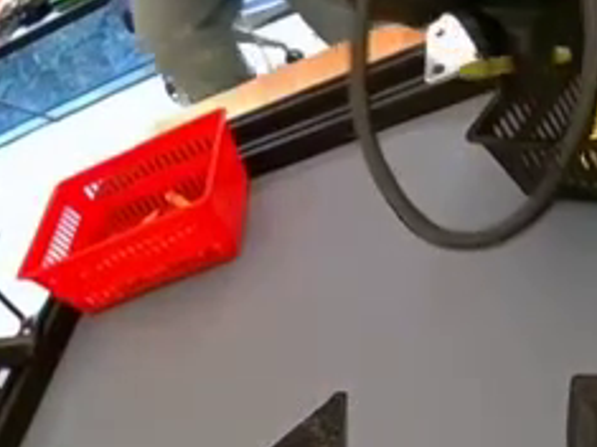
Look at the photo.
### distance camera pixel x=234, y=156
596 millimetres

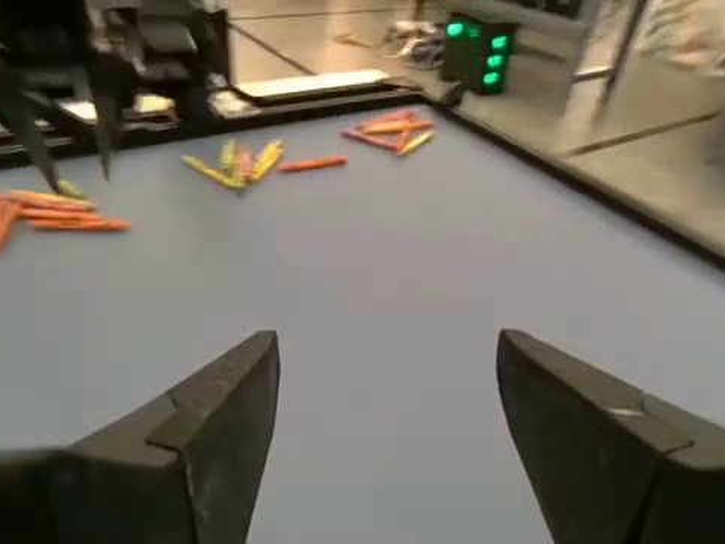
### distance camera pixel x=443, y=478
295 millimetres

